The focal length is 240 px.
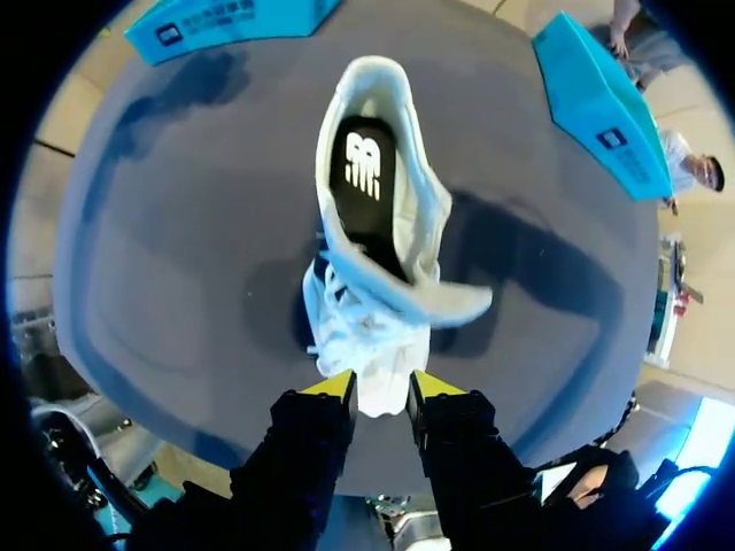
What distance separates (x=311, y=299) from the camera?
0.206 metres

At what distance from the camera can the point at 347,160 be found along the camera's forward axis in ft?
0.610

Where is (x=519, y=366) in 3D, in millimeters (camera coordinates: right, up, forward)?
(187, -116, 280)

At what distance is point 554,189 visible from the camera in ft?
0.892

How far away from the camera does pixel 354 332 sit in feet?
0.525

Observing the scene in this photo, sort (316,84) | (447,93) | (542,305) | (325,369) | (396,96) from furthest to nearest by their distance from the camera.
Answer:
(542,305), (447,93), (316,84), (325,369), (396,96)

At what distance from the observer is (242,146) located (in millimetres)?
203

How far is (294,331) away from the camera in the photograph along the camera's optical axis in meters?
0.228

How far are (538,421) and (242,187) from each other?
0.542 metres

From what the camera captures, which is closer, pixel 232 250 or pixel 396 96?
pixel 396 96

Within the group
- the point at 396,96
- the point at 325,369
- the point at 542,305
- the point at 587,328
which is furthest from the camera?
the point at 587,328

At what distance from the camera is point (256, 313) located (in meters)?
0.220

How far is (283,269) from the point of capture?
22.2 centimetres

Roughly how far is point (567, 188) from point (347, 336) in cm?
38.3

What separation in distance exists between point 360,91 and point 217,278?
22.0 cm

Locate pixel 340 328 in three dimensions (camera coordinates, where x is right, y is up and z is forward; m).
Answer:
(-0.030, -0.032, 0.163)

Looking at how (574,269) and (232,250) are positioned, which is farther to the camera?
(574,269)

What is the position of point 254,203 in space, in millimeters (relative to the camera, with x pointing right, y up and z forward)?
(-131, 80, 212)

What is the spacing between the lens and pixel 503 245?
0.261 meters

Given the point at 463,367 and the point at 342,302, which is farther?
the point at 463,367

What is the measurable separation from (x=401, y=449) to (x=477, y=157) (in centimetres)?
37.7

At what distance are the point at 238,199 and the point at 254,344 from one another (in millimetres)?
153

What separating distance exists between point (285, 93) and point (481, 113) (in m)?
0.250
